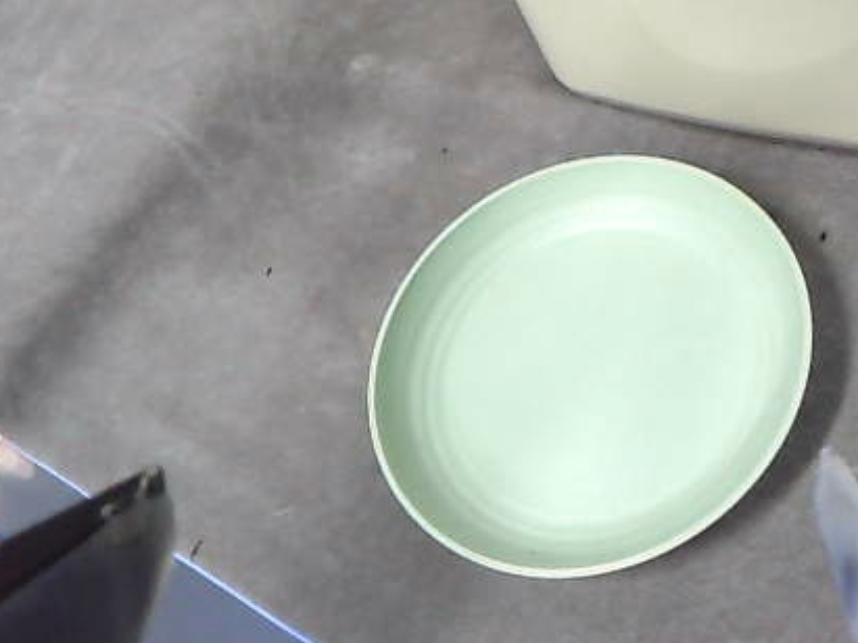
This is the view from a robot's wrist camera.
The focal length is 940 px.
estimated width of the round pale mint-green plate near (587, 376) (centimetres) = 19
